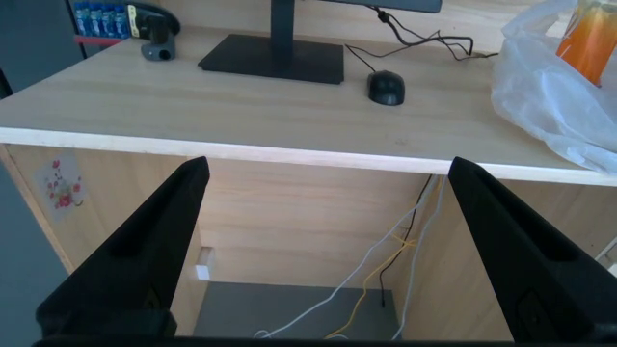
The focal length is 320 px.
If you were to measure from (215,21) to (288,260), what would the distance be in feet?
2.675

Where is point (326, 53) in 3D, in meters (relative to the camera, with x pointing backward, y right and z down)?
(-0.574, 0.030, -0.228)

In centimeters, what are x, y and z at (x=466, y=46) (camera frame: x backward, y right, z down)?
(-73.4, 36.5, -30.9)

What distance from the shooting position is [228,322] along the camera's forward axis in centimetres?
112.5

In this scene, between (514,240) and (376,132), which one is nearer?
(514,240)

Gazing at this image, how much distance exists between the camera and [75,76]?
42.9 cm

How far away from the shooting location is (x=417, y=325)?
3.300 ft

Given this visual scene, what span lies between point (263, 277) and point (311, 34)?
90.4cm

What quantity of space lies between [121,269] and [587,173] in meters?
0.439

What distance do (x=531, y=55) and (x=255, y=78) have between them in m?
0.371

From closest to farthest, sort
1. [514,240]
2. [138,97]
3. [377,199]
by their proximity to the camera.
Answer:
1. [514,240]
2. [138,97]
3. [377,199]

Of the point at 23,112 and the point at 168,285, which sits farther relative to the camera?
the point at 23,112

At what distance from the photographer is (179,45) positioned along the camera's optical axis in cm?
56.2

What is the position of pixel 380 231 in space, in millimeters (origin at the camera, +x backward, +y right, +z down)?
(-1055, 235, 177)

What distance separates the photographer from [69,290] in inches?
2.68

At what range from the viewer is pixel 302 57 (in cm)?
54.7

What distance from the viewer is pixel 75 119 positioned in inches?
13.51

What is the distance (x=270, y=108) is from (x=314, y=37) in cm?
39.3

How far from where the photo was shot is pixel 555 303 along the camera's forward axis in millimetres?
74

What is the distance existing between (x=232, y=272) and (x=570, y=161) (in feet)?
3.666

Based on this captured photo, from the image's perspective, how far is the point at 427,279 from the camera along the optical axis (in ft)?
3.123

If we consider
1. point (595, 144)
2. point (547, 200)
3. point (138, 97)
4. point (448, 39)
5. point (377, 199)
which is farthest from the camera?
point (377, 199)

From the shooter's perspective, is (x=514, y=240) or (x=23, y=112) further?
(x=23, y=112)
